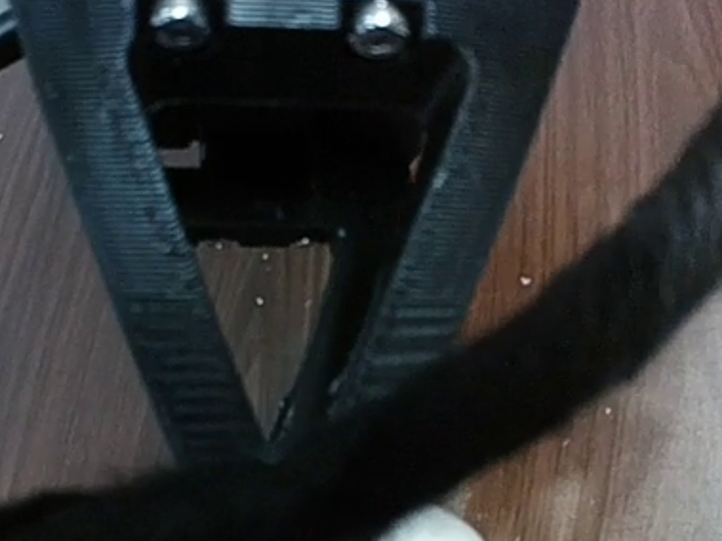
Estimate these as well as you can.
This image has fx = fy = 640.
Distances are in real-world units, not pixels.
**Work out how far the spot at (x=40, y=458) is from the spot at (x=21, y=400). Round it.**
Around 4 centimetres, point to point.

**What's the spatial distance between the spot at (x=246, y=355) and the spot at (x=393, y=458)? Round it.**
My estimate is 22 centimetres.

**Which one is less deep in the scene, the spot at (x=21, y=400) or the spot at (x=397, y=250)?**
The spot at (x=397, y=250) sits closer.

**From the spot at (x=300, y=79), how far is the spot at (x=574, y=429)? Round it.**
~19 centimetres

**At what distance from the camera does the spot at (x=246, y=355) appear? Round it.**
28 centimetres or so.

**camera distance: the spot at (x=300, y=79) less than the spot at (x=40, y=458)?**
yes

